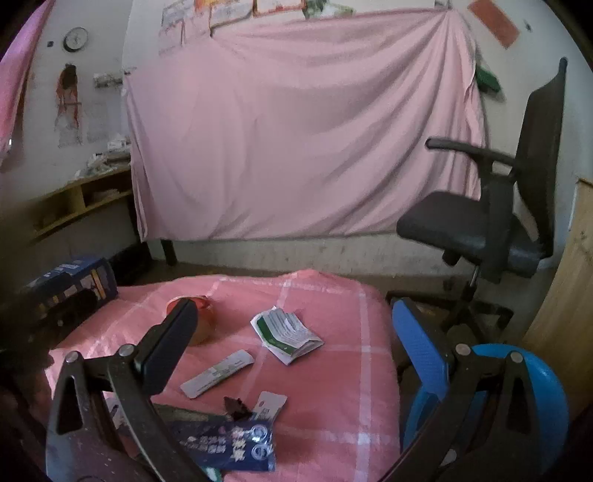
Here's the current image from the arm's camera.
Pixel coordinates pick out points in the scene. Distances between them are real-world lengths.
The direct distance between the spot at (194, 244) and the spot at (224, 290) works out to 1.16 meters.
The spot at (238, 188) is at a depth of 1.10 meters.
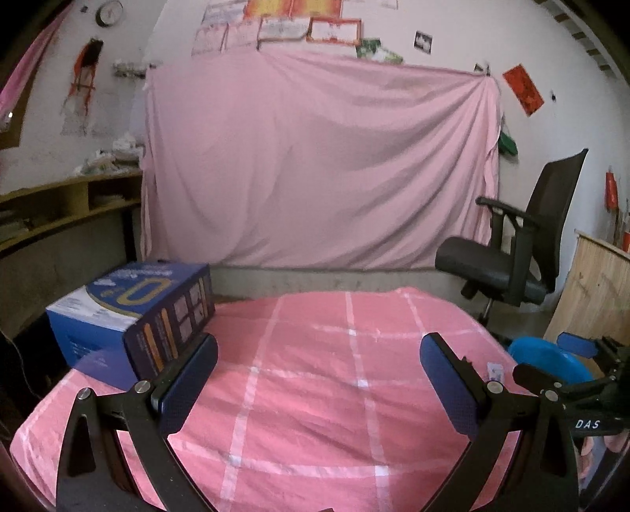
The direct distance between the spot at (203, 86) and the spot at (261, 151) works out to 0.52 meters.
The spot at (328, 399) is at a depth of 0.19 meters.
